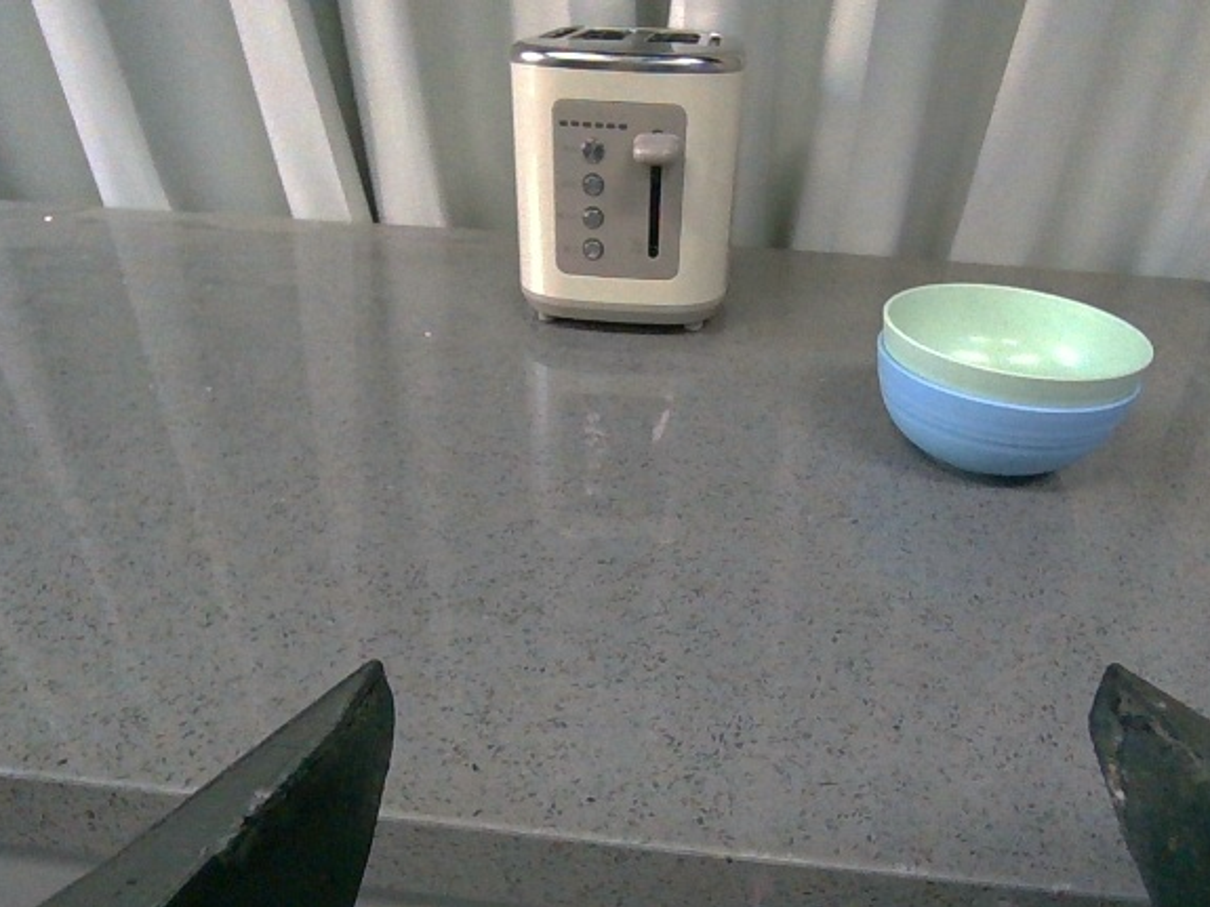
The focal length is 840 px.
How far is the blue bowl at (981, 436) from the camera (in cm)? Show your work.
Real span ≈ 11.3 cm
Edge pixels: (885, 398), (1108, 438)
Span in the image = √((1108 - 885)² + (438 - 398)²) = 227 px
Distance from the camera = focal length × real span / span in the image = 840 × 11.3 / 227 = 41.8 cm
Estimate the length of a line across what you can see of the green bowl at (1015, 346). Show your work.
Real span ≈ 13.2 cm
Edge pixels: (884, 327), (1148, 364)
Span in the image = √((1148 - 884)² + (364 - 327)²) = 267 px
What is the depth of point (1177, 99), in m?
0.726
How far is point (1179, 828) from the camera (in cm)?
8.5
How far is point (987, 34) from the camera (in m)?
0.706
